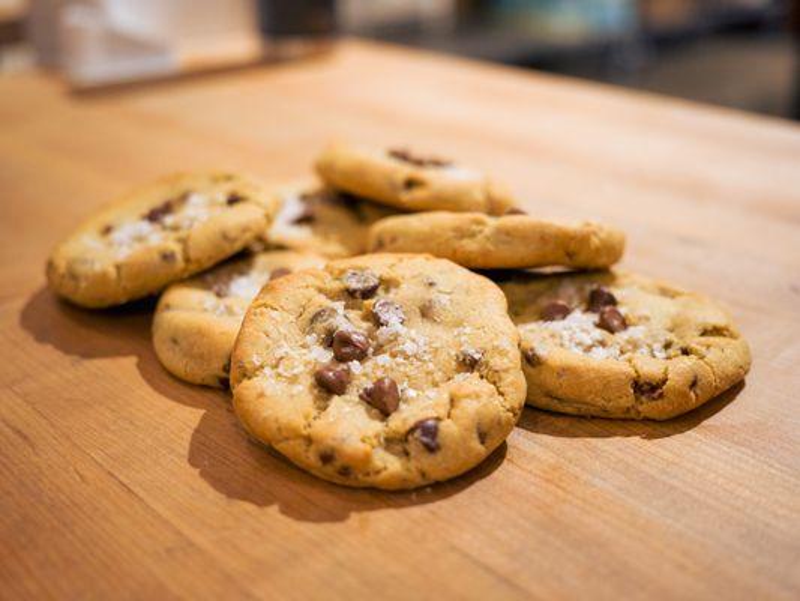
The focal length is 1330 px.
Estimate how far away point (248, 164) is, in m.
0.63
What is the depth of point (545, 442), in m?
0.39
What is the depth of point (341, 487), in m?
0.37
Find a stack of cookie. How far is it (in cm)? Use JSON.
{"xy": [396, 313], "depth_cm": 39.8}
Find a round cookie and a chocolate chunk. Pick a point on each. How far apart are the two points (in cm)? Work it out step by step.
Round cookie: at (378, 371), depth ≈ 38.3 cm
Chocolate chunk: at (418, 158), depth ≈ 48.9 cm
Offset in the image plane ≈ 7.4 cm
Depth offset = 48.9 - 38.3 = 10.6 cm
Total distance = √(offset in the image plane² + depth offset²) = √(7.4² + 10.6²) = 12.9 cm
